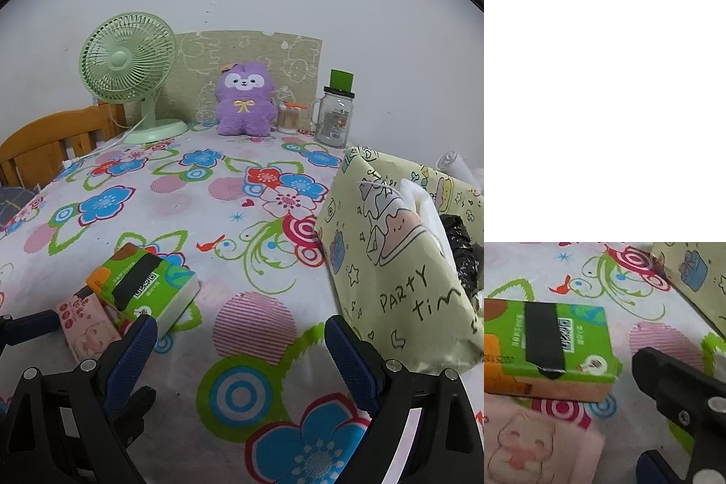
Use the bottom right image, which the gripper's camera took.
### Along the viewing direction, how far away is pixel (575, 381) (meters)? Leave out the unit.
0.117

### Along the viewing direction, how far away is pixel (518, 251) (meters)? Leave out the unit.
0.220

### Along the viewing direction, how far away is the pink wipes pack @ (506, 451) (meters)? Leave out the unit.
0.101

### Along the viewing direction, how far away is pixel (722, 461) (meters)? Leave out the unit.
0.058

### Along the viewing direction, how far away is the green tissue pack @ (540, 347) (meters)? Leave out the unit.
0.118

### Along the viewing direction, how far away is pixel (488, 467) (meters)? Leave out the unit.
0.094

